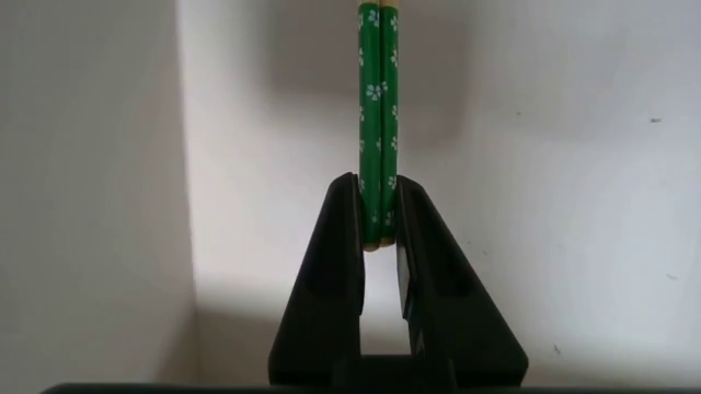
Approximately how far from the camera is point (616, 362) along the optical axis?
0.653ft

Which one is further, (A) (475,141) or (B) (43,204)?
(A) (475,141)

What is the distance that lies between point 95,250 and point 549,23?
0.671ft

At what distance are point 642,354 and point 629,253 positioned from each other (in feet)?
0.213

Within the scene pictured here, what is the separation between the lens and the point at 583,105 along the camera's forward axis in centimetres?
15.5

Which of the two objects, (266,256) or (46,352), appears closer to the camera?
(46,352)

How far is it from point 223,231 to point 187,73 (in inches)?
3.38

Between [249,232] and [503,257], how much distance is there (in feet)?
0.456

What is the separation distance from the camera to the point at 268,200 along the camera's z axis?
19.5cm

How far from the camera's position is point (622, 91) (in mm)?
150

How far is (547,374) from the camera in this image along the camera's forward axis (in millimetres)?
209

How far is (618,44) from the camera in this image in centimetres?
14.4

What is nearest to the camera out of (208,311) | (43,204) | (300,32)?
(43,204)

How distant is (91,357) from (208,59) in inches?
5.50

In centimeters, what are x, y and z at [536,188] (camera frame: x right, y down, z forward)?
(9.0, -0.3, 17.2)

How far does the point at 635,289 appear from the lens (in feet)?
0.596

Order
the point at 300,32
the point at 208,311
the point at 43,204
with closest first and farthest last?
the point at 43,204 < the point at 300,32 < the point at 208,311

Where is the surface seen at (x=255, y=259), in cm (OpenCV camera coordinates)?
(-5.5, 3.8, 20.9)

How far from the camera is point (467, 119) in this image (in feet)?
0.541

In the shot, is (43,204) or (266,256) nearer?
(43,204)

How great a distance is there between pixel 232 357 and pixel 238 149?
0.467 feet

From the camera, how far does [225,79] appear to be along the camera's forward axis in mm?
173

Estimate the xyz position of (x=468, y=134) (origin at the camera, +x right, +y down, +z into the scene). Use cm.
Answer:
(5.5, -2.9, 16.7)
